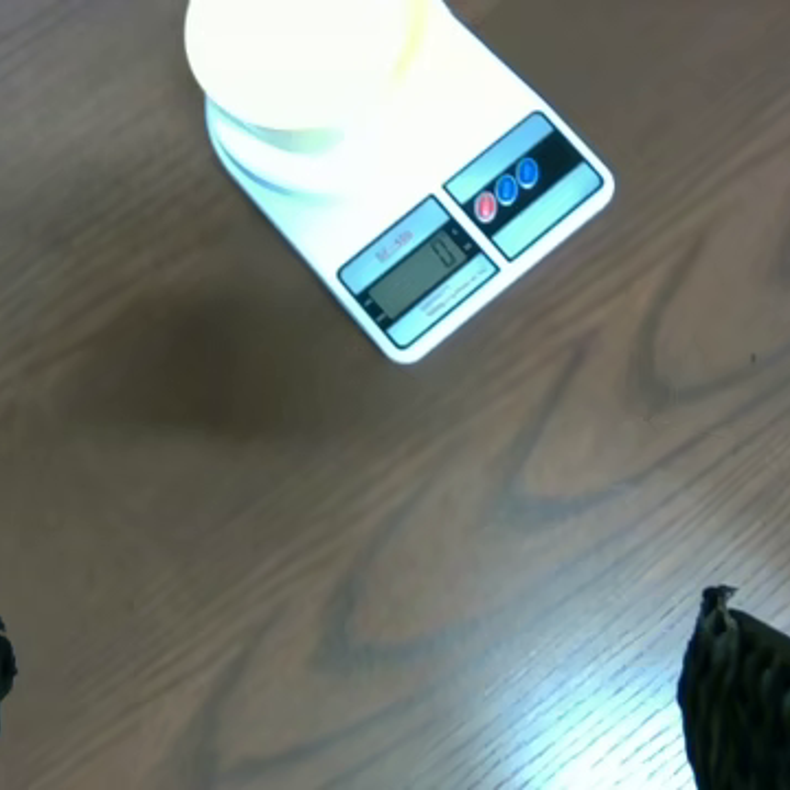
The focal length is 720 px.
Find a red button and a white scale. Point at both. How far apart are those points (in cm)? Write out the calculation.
Red button: at (483, 205), depth ≈ 37.4 cm
White scale: at (420, 207), depth ≈ 37.5 cm
Difference across the image ≈ 3.3 cm
Depth difference = 37.5 - 37.4 = 0.1 cm
Total distance = sqrt(difference across the image^2 + depth difference^2) = sqrt(3.3^2 + 0.1^2) = 3.3 cm
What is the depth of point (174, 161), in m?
0.427
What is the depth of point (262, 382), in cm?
39.0
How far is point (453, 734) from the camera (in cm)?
34.1
